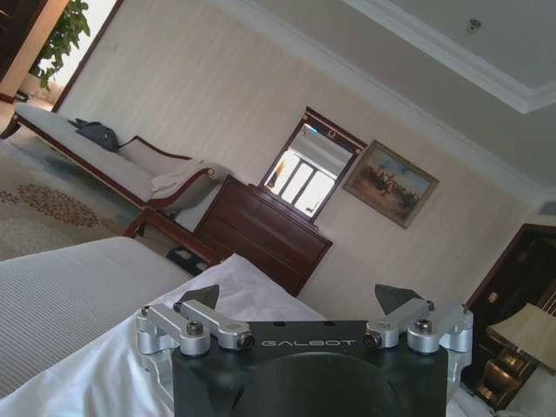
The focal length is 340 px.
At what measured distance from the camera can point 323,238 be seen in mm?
3170

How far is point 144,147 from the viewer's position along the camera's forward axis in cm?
360.5

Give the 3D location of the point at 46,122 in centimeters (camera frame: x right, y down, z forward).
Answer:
(-208.5, -81.8, 303.8)

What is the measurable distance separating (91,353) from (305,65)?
3.488m

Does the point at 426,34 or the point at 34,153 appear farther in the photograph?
the point at 34,153

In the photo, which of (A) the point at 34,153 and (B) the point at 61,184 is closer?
(B) the point at 61,184

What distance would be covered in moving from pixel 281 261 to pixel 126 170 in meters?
1.635

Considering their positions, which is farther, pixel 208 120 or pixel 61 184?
pixel 208 120

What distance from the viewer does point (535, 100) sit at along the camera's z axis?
242.2cm

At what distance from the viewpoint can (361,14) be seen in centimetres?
259.0

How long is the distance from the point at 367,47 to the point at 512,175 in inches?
78.41

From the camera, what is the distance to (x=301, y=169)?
3.593 meters

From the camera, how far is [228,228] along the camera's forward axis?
126.91 inches

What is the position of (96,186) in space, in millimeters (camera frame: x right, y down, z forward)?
(-1821, -271, 3397)

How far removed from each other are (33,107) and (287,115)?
2.380 meters

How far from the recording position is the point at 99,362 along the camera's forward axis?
60.7cm

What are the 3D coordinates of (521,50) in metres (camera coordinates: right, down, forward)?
(1.549, -1.042, 2.176)

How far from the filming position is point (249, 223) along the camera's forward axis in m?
3.212

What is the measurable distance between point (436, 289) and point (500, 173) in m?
1.360

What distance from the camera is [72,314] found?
929 mm

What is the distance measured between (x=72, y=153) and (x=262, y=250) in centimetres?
189.7

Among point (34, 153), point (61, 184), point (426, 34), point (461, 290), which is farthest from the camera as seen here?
point (461, 290)

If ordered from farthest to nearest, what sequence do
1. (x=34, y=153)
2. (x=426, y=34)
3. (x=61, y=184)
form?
(x=34, y=153) → (x=61, y=184) → (x=426, y=34)
